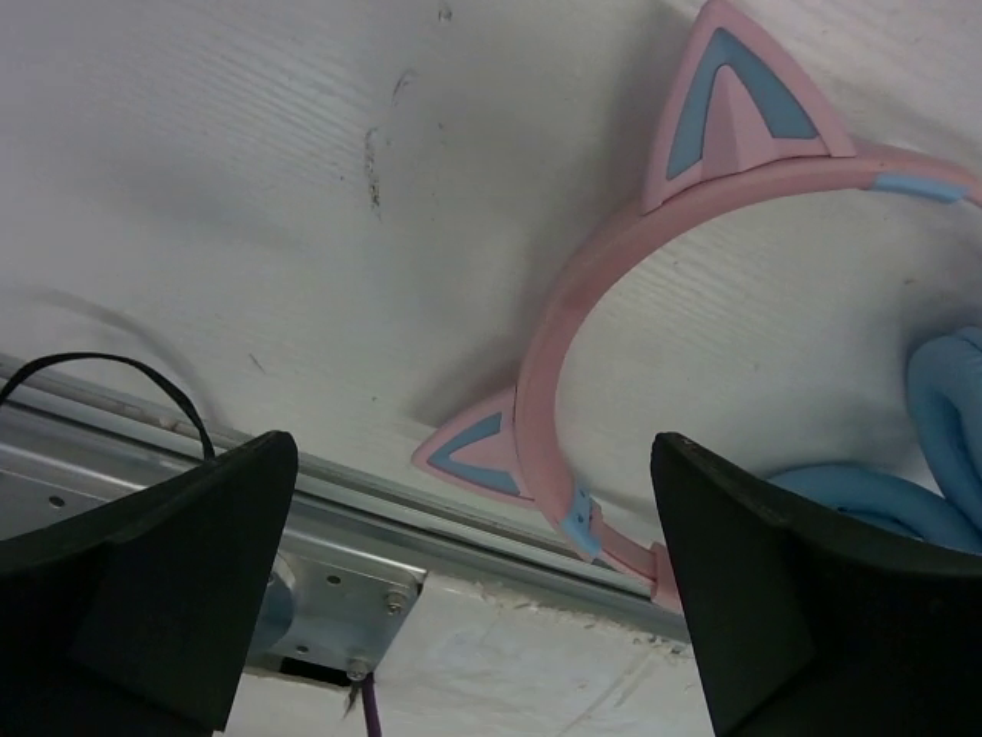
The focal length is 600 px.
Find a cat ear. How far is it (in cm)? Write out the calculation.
Pixel: (468, 453)
Edges: (415, 464), (515, 448)
Size in the image = √((515 − 415)² + (464 − 448)²) = 101 px
True size ≈ 3.8 cm
Distance from the camera = focal length × true size ÷ size in the image = 600 × 3.8 ÷ 101 = 22.6 cm
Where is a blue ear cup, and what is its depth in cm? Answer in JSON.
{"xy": [945, 364], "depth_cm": 19.6}
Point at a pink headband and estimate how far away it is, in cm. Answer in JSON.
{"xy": [748, 134], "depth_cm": 15.1}
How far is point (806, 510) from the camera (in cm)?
9.2
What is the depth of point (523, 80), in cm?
17.1
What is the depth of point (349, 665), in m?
0.301
